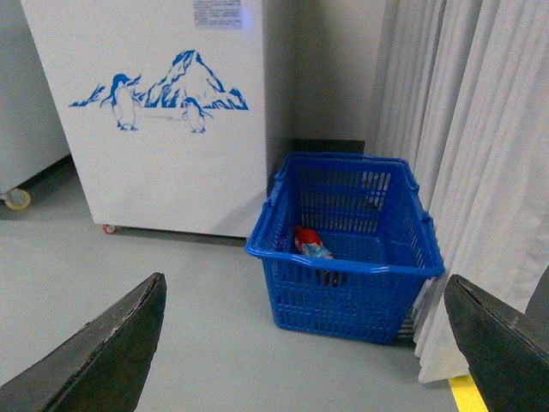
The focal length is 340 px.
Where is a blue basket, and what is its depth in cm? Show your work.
Position in the image: (347, 287)
Edges: (253, 231), (442, 259)
Apparent size = √((442 − 253)² + (259 − 231)²) = 191 px
Physical size ≈ 33.3 cm
Depth = focal length × physical size ÷ apparent size = 340 × 33.3 ÷ 191 = 59.3 cm
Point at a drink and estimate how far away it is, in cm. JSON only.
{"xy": [310, 245], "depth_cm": 88.1}
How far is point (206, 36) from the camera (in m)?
0.664
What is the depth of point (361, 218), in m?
0.972
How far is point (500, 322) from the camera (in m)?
0.078
